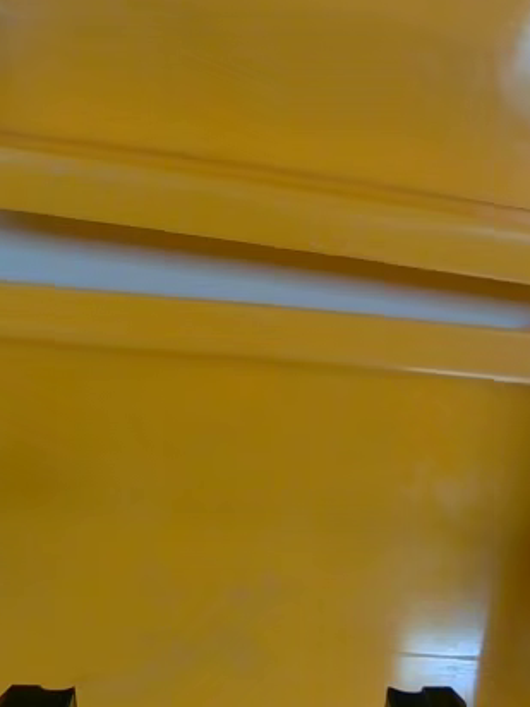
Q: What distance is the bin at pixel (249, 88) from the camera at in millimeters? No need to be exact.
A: 223
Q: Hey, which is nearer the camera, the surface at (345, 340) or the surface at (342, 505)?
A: surface at (345, 340)
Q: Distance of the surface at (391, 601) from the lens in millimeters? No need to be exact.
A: 280
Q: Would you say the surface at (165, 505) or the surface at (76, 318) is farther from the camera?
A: surface at (165, 505)
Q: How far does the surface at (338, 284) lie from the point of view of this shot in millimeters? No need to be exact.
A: 244
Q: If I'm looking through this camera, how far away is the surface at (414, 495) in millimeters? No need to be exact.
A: 268
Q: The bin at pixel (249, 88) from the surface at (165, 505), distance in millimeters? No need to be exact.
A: 154
